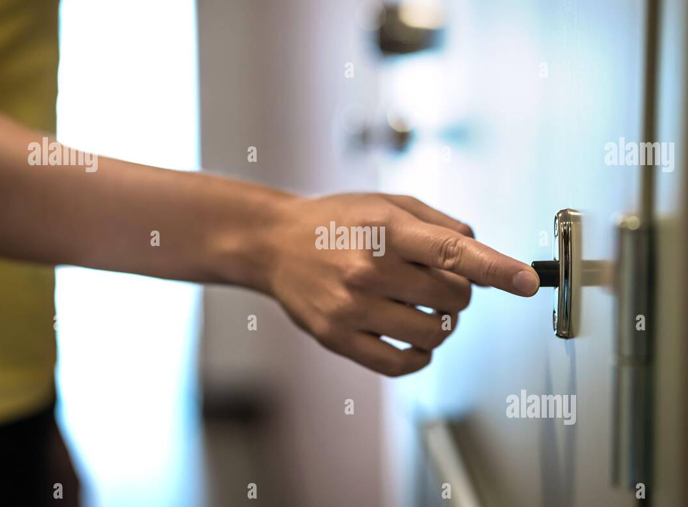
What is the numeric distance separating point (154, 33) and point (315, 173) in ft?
0.96

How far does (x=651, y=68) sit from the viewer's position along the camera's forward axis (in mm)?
312

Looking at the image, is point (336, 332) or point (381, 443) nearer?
point (336, 332)

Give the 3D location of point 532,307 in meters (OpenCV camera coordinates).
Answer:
(0.13, 0.04, 0.40)

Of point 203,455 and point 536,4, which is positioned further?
point 203,455

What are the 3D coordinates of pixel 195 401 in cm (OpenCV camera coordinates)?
(-26, 26, 105)

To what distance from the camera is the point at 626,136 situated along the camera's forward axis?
1.06 ft

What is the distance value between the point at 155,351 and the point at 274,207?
0.63 meters

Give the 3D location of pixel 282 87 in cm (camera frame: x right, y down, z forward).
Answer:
(-9, -25, 91)

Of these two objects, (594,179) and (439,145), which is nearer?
(594,179)

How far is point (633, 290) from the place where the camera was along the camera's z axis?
32cm

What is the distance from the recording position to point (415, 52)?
65 centimetres

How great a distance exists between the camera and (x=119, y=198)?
398 millimetres

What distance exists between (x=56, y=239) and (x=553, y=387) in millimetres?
345

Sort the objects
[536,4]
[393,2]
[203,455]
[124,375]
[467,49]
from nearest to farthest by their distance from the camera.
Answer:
[536,4]
[467,49]
[393,2]
[124,375]
[203,455]

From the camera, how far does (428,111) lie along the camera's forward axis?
618 millimetres

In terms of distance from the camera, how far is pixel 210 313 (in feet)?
3.39

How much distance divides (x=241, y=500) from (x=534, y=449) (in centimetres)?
77

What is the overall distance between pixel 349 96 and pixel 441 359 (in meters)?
0.42

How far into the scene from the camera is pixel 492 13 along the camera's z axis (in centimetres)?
47

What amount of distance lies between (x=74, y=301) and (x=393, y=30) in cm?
58

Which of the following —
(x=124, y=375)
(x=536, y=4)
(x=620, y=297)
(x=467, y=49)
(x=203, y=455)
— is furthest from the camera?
(x=203, y=455)

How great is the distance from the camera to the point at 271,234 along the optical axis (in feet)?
1.29
